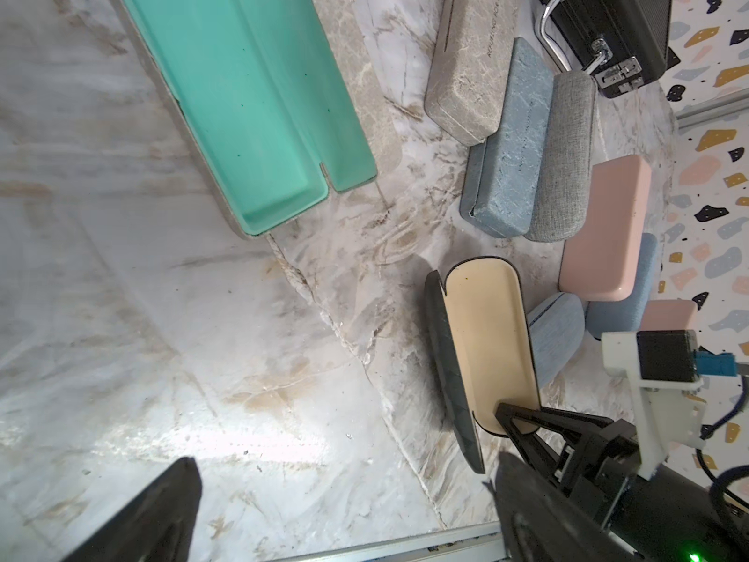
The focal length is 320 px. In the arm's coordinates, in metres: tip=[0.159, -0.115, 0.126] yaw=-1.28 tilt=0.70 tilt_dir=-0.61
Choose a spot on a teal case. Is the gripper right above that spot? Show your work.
Teal case: pixel (244, 57)
Going straight down, the gripper lands at: (241, 371)
Gap right in the image ≈ 0.006 m
Gap up in the image ≈ 0.174 m
Image right, in the arm's axes = (cos(yaw), sin(yaw)) = (cos(-1.28), sin(-1.28)) = (0.287, -0.958)
Image up, in the arm's axes = (-sin(yaw), cos(yaw)) = (0.958, 0.287)
Move = gap right · image right + gap up · image up = 0.006 · (0.287, -0.958) + 0.174 · (0.958, 0.287) = (0.168, 0.044) m
Target = tip + move = (0.159, -0.115) + (0.168, 0.044) = (0.327, -0.071) m
Distance to move = √(0.168² + 0.044²) = 0.174 m
Lined up (within 0.02 m)? 0.174 ≥ 0.02, so no
